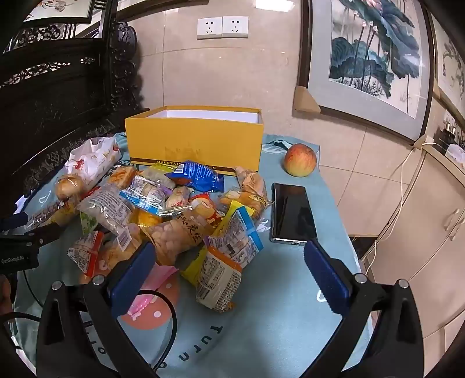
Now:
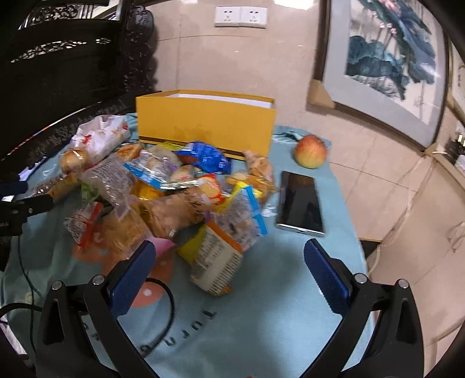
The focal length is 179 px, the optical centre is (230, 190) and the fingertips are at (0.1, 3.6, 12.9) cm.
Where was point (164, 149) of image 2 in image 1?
[157, 171]
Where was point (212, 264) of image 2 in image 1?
[215, 285]
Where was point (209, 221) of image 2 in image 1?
[208, 246]
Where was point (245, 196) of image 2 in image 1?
[240, 217]
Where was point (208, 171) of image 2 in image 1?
[202, 190]
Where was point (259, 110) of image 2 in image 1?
[246, 126]
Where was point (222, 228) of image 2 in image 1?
[221, 249]
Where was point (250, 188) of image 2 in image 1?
[243, 208]
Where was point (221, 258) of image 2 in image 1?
[222, 279]
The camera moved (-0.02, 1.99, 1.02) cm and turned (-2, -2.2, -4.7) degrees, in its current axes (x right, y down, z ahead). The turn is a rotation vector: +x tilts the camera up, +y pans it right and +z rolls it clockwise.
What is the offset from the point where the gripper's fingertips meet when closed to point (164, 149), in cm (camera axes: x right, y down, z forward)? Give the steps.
Same point in image 1: (157, 171)
Lens distortion: too large to triangulate
Estimated depth ~ 33.0 cm
Right of the camera ~ -13.1 cm
Down from the camera ~ -8.1 cm
Offset = (right, down, depth) - fingertips = (-13.1, -8.1, 33.0) - (0.1, 3.6, 12.9) = (-13.2, -11.7, 20.1) cm
Between the fingers? no
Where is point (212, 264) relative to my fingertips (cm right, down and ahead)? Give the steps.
Same point in image 1: (215, 285)
Lens distortion: too large to triangulate
Estimated depth ~ 15.6 cm
Right of the camera ~ -1.8 cm
Down from the camera ~ 6.9 cm
Offset = (right, down, depth) - fingertips = (-1.8, 6.9, 15.6) - (0.1, 3.6, 12.9) = (-1.9, 3.3, 2.7) cm
Between the fingers? no
